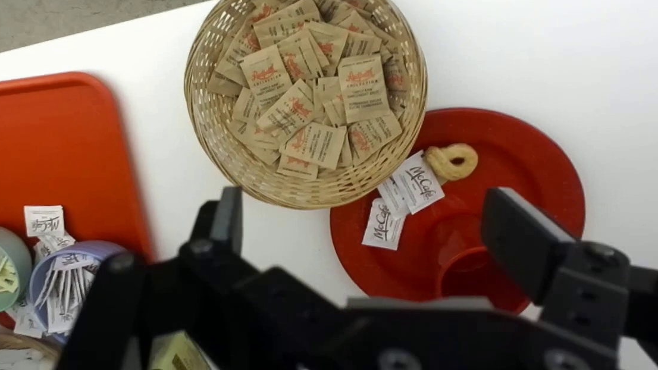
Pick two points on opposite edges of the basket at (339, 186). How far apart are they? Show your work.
Actual span ≈ 22.1 cm
Edges: (199, 141), (412, 34)
Span in pixels = √((412 - 199)² + (141 - 34)²) = 238 px
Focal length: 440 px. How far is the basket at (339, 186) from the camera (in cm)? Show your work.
Distance = focal length · actual span / span in pixels = 440 · 22.1 / 238 = 40.9 cm
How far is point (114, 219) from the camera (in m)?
0.567
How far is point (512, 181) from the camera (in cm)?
48.1
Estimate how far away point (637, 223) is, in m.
0.473
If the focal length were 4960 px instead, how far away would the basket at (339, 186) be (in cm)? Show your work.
Distance = focal length · actual span / span in pixels = 4960 · 22.1 / 238 = 460.6 cm
